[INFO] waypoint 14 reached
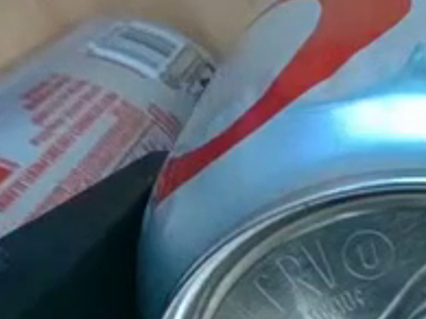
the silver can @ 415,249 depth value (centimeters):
7.2
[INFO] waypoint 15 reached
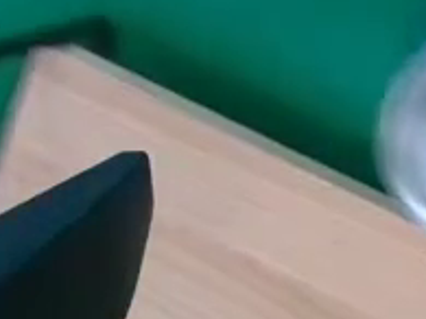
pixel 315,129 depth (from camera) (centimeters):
30.0
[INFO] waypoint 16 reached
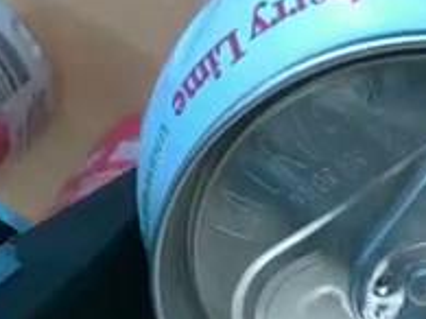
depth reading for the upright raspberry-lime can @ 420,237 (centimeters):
6.9
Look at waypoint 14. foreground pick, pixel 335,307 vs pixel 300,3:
pixel 335,307
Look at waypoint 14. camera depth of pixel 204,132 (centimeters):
8.8
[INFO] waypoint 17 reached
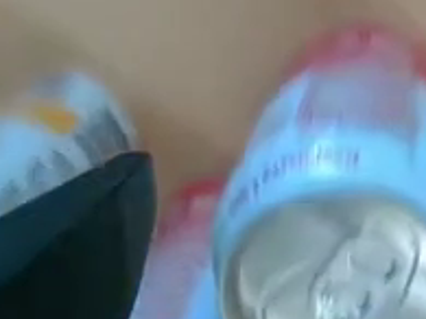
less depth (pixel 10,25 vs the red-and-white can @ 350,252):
red-and-white can @ 350,252
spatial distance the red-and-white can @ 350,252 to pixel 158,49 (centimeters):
14.7
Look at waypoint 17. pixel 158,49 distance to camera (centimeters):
27.4
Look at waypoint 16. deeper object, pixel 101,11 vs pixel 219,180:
pixel 101,11
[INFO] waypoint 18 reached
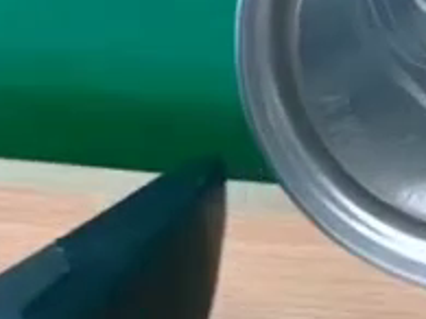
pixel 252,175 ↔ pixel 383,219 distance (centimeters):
15.0
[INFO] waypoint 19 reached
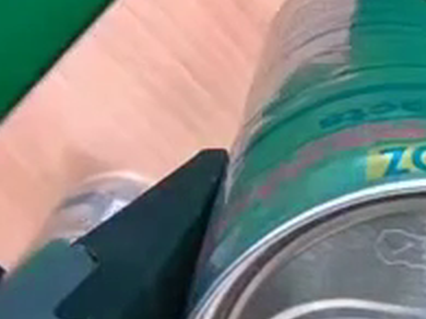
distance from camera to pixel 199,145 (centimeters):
25.7
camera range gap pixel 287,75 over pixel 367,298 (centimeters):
4.4
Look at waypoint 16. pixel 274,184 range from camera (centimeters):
7.0
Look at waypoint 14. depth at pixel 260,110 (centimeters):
8.1
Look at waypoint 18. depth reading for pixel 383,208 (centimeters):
7.7
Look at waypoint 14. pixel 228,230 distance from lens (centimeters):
7.6
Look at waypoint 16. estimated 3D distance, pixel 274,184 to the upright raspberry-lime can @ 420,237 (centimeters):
1.5
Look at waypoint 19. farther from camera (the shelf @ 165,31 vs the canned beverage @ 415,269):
shelf
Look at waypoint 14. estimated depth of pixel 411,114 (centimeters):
7.2
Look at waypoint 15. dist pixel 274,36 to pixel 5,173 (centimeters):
11.7
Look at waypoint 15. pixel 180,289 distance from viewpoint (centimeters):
28.9
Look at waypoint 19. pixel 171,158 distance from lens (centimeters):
26.2
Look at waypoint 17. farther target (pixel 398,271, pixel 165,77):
pixel 165,77
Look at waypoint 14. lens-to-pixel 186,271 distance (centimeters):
7.7
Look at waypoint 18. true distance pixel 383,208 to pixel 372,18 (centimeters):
2.1
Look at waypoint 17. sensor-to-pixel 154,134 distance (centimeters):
28.8
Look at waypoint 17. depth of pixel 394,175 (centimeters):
14.8
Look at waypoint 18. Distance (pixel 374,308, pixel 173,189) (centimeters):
11.3
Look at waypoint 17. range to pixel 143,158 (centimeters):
10.7
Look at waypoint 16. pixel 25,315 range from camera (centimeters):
6.6
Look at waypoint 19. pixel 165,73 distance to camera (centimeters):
24.6
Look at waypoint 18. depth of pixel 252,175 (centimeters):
22.6
